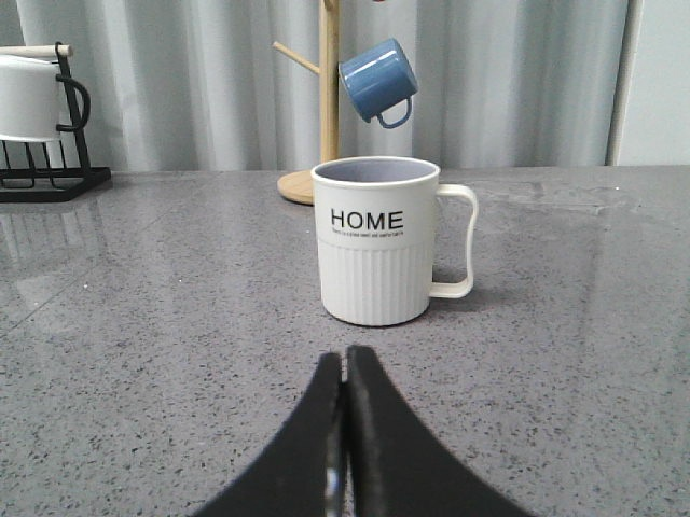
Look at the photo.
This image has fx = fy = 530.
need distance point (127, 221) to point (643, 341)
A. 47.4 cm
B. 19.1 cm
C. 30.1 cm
A. 47.4 cm
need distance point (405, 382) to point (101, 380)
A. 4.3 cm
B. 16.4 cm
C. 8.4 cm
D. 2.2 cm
B. 16.4 cm
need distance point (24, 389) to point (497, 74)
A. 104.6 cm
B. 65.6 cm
B. 65.6 cm
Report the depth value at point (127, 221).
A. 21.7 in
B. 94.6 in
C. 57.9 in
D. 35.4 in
A. 21.7 in
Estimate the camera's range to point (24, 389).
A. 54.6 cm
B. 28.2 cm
B. 28.2 cm
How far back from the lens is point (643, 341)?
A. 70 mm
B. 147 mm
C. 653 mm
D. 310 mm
D. 310 mm
